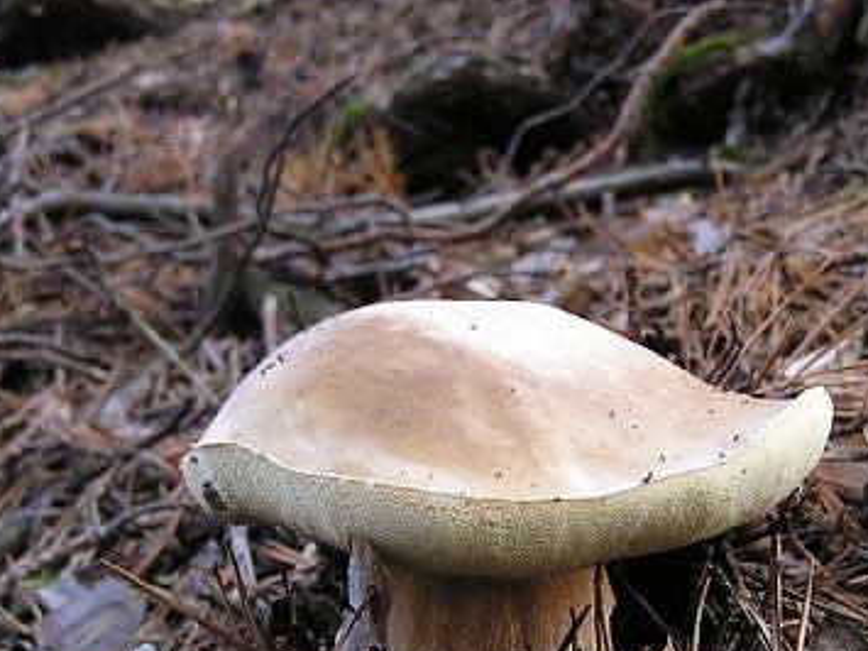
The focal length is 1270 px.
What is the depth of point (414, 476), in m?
0.212
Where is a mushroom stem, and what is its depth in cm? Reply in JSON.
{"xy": [485, 635], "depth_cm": 25.1}
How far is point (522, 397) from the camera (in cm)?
23.0
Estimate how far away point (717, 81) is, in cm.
57.2
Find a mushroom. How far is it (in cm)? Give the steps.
Location: (492, 473)
Endpoints: (184, 463), (800, 478)
Size in pixels = sqrt((800 - 184)**2 + (478 - 463)**2) = 616 px
Actual size ~ 11.1 cm
Depth = focal length * actual size / size in pixels = 1270 * 11.1 / 616 = 22.9 cm
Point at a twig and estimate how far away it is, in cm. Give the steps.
Location: (612, 135)
Endpoints: (436, 241), (724, 6)
Size in pixels = sqrt((724 - 436)**2 + (241 - 6)**2) = 372 px
Actual size ~ 16.9 cm
Depth = focal length * actual size / size in pixels = 1270 * 16.9 / 372 = 57.7 cm
